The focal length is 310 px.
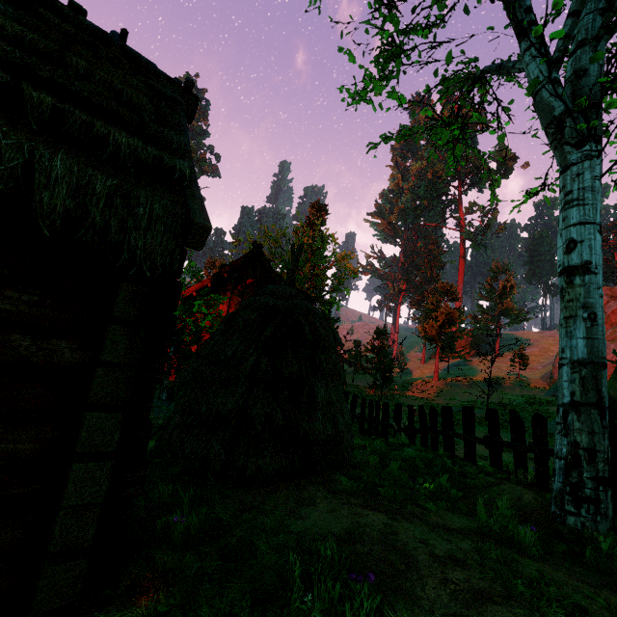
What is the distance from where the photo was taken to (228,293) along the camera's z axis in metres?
17.2

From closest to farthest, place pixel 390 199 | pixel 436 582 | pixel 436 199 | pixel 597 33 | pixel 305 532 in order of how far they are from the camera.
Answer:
pixel 436 582 → pixel 305 532 → pixel 597 33 → pixel 436 199 → pixel 390 199

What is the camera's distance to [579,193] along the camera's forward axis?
193 inches

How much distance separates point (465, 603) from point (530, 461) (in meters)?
12.0

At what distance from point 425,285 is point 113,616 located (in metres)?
65.1

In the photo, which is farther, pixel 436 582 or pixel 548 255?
pixel 548 255

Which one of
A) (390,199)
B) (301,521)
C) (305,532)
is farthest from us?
(390,199)

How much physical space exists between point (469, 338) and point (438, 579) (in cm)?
6326

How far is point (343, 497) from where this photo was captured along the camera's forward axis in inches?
147

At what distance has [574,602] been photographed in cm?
233

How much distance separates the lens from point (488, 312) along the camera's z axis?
173ft

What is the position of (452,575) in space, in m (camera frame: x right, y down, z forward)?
(1.19, 2.21, 2.56)

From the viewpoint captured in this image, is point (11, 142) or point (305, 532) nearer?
point (11, 142)

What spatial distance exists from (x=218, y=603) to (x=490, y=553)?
2.36 meters

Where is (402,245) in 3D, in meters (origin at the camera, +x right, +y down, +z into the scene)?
(20.32, -13.65, 66.69)

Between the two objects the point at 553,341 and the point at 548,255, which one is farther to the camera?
the point at 548,255

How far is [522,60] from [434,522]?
780 centimetres

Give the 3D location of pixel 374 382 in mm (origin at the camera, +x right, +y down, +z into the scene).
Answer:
(4425, 4942, 20672)

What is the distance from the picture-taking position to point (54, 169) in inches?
92.3

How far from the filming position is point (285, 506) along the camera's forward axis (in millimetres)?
3520

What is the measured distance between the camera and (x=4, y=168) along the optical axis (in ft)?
7.15

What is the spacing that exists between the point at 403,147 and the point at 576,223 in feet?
277

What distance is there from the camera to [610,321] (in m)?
30.0
